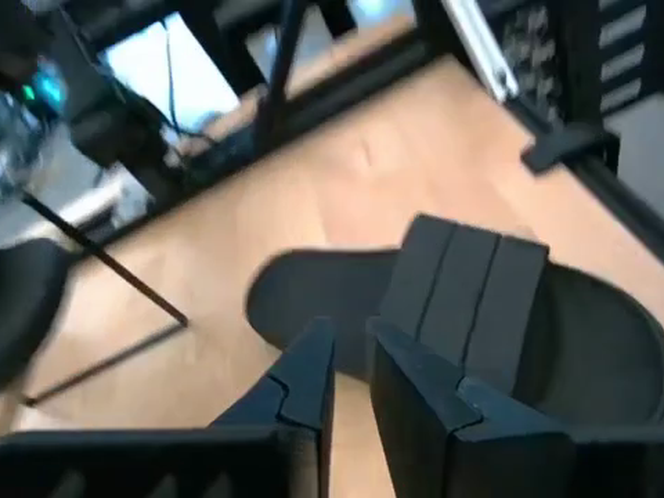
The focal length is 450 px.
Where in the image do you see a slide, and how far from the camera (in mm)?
(580, 332), 217 mm

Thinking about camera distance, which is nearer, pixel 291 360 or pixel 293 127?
pixel 291 360

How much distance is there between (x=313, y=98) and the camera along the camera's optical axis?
20.37 inches

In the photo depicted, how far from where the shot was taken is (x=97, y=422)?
381 mm

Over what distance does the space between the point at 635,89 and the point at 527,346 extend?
1.432 feet

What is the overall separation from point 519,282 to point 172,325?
0.31 meters

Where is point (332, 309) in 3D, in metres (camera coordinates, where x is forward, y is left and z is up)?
(0.305, 0.000, -0.041)

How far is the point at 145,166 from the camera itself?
508 millimetres

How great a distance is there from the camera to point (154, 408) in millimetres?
361

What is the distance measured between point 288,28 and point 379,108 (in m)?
0.12

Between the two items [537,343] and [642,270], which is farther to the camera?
[642,270]

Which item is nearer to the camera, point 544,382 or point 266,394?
point 266,394

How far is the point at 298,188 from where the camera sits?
0.46 metres

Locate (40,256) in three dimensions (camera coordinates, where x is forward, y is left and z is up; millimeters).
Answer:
(228, 155, -4)

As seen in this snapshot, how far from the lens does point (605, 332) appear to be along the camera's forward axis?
21.4 centimetres

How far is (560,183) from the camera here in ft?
1.05

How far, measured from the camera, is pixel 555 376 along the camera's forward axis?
0.693 feet

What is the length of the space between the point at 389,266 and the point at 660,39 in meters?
0.41
